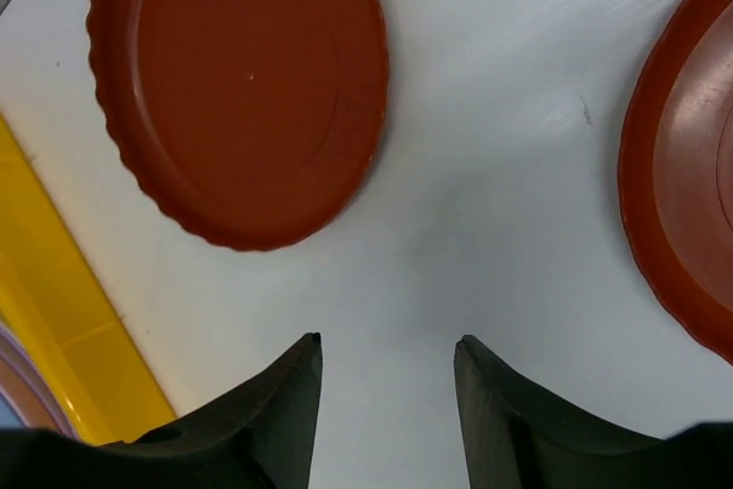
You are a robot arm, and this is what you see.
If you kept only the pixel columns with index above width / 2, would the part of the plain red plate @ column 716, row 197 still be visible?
Yes
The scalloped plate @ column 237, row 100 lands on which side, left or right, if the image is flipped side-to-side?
Right
